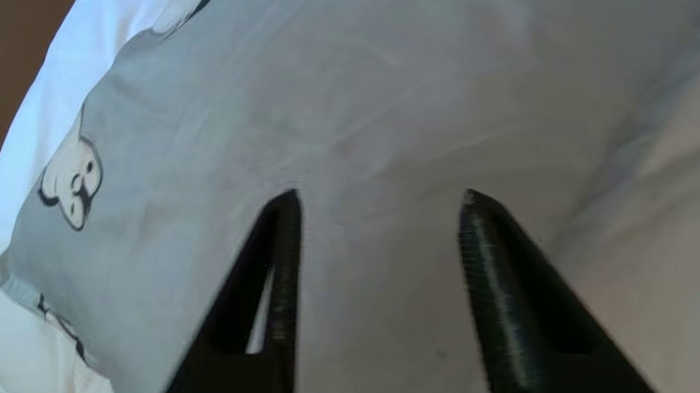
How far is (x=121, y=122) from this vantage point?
231mm

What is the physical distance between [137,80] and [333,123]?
10.6 cm

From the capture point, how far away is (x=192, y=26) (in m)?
0.23

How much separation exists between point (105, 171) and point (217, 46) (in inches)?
3.14

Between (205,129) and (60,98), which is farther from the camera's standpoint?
(60,98)

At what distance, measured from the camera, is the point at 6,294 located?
0.43 m

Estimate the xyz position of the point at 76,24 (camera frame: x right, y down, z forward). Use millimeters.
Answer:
(-314, -197, 576)

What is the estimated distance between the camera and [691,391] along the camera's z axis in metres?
0.23

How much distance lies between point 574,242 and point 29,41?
1430 mm

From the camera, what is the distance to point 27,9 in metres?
1.26

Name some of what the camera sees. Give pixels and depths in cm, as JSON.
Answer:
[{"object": "pillow", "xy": [348, 99], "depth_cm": 18.8}]

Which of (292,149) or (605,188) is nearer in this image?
(292,149)

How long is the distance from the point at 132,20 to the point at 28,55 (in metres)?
0.97

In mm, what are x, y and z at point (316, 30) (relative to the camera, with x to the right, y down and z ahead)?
(-13, -65, 199)

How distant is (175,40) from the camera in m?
0.23

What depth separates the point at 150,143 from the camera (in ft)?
0.71

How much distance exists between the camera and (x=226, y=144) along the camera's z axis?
19.8 cm

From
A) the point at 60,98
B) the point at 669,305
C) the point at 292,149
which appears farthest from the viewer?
the point at 60,98
